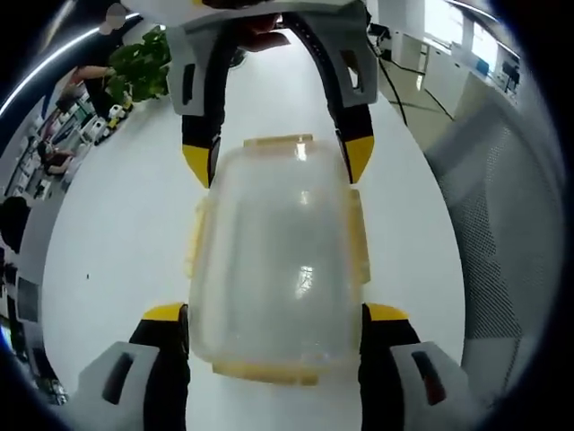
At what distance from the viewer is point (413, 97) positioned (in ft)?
5.15

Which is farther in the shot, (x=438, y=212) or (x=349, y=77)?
(x=438, y=212)

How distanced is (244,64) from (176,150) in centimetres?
45.3

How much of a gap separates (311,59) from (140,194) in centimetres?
58.0

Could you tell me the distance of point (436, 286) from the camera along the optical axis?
5.45 inches

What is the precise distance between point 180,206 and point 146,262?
9.3 centimetres

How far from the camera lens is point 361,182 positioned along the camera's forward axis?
20.6 centimetres

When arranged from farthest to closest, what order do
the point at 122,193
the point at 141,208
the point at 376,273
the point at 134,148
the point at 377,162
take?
the point at 134,148
the point at 122,193
the point at 141,208
the point at 377,162
the point at 376,273

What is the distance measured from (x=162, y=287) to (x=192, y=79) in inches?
8.50

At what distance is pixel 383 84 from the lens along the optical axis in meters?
1.72

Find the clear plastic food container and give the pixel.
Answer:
(273, 256)

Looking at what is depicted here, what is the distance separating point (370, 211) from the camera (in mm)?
189

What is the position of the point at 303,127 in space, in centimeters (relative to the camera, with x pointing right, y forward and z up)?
(3.0, 26.6, 13.7)

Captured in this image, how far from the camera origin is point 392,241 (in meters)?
0.17

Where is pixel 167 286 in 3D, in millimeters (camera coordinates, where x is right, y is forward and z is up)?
(-138, 183, -82)

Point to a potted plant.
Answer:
[139,72]

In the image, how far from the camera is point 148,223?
0.760ft

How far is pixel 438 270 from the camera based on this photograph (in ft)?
0.48

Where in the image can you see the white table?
[117, 225]

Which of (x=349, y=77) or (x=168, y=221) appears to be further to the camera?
(x=168, y=221)
